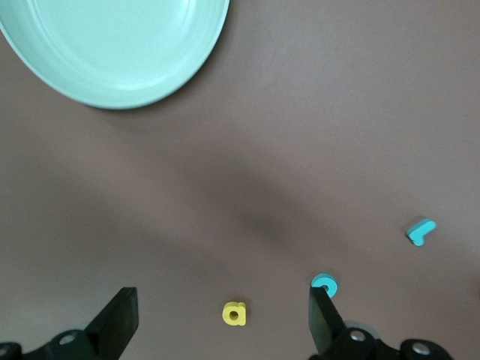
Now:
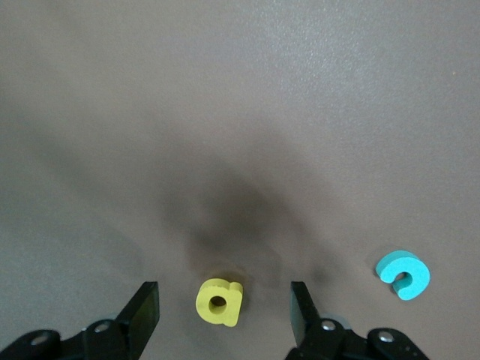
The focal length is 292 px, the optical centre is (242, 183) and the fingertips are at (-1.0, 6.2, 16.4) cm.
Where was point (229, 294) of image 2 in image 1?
[238, 309]
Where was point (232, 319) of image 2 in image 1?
[242, 321]
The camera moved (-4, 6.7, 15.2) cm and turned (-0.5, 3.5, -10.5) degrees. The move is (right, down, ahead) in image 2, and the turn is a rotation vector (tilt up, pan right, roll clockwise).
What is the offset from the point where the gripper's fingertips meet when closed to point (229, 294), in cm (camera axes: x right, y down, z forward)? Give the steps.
Match in image 1: (238, 309)
Lens distortion: small
Corrected for the turn = (238, 309) rotated by (0.5, -3.5, 10.5) degrees = (198, 302)
Parallax in x = 198 − 229 = -31 px
Pixels from centre = 198 − 242 = -44 px
Depth = (focal length × move right − pixels from centre × move ahead) ÷ parallax = (292 × (-4) − (-44) × 15.2) ÷ (-31) = (-1168 − (-668.8)) ÷ (-31) = -499.2 ÷ (-31) = 16.1 cm
Right of the camera = (x − centre x) × depth ÷ focal length = (229 − 242) × 16.1 ÷ 292 = -0.7 cm
Down from the camera = (y − centre y) × depth ÷ focal length = (294 − 183) × 16.1 ÷ 292 = 6.1 cm
From the fingertips = (right, down, depth) − fingertips = (-0.7, 6.1, 16.1) − (-1.0, 6.2, 16.4) = (0.3, -0.1, -0.3) cm
If I closed now, would that point be between the fingertips? yes
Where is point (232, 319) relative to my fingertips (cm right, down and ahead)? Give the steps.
Match in image 1: (242, 321)
Lens distortion: small
Corrected for the turn = (242, 321) rotated by (0.5, -3.5, 10.5) degrees = (199, 315)
Parallax in x = 199 − 232 = -33 px
Pixels from centre = 199 − 242 = -43 px
Depth = (focal length × move right − pixels from centre × move ahead) ÷ parallax = (292 × (-4) − (-43) × 15.2) ÷ (-33) = (-1168 − (-653.6)) ÷ (-33) = -514.4 ÷ (-33) = 15.6 cm
Right of the camera = (x − centre x) × depth ÷ focal length = (232 − 242) × 15.6 ÷ 292 = -0.5 cm
Down from the camera = (y − centre y) × depth ÷ focal length = (319 − 183) × 15.6 ÷ 292 = 7.3 cm
From the fingertips = (right, down, depth) − fingertips = (-0.5, 7.3, 15.6) − (-1.0, 6.2, 16.4) = (0.5, 1.1, -0.8) cm
If I closed now, would that point be between the fingertips? maybe
